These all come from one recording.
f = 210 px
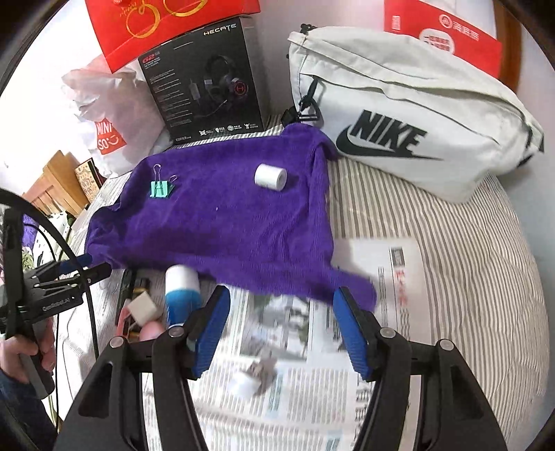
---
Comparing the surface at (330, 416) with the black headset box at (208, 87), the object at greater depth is the black headset box at (208, 87).
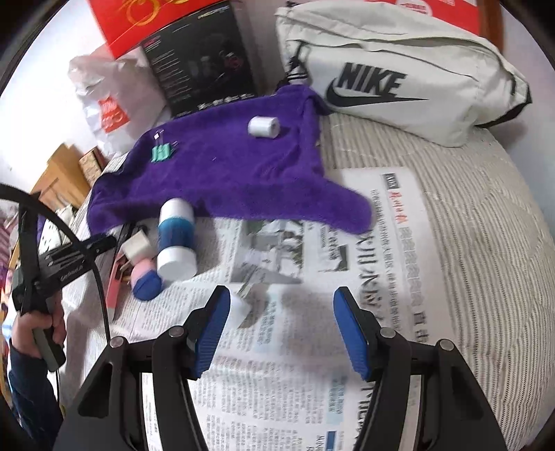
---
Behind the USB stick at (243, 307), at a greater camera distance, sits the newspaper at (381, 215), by 2.6 centimetres.
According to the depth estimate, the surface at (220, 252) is 19.1 centimetres from the camera.
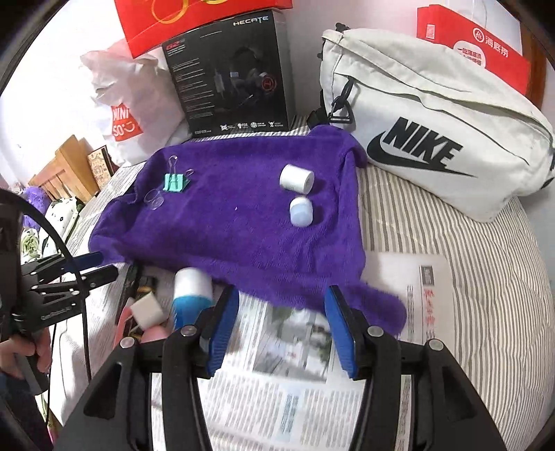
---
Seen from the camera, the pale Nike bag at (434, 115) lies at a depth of 16.3 centimetres.
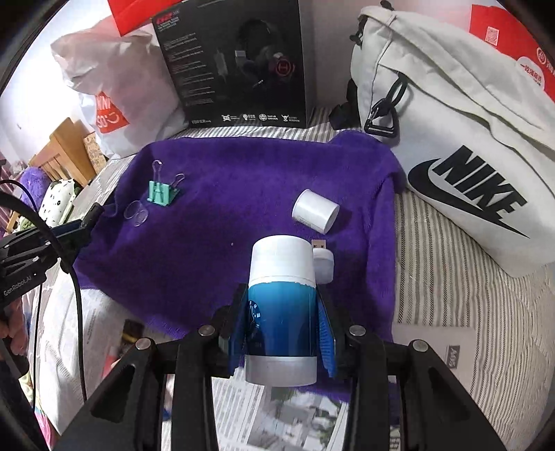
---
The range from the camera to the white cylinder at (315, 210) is 17.0 centimetres.
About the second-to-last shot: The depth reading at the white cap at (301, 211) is 21.1 centimetres.
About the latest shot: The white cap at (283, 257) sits 10.4 centimetres from the camera.
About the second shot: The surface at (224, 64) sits 29.7 centimetres from the camera.
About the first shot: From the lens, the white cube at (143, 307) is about 17.7 centimetres away.
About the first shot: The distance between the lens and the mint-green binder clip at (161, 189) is 29.5 centimetres.
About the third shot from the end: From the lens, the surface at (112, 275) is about 17.9 centimetres away.
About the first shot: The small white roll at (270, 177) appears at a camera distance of 25.1 centimetres.
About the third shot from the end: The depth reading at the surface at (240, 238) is 19.5 centimetres.
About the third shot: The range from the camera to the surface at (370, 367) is 6.1 centimetres.
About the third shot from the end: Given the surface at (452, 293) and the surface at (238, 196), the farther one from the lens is the surface at (238, 196).
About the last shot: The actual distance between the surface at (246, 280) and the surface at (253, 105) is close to 24.7 centimetres.
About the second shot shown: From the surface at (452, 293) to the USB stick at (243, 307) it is 16.7 centimetres.
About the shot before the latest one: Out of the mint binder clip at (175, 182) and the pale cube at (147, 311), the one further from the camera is the mint binder clip.
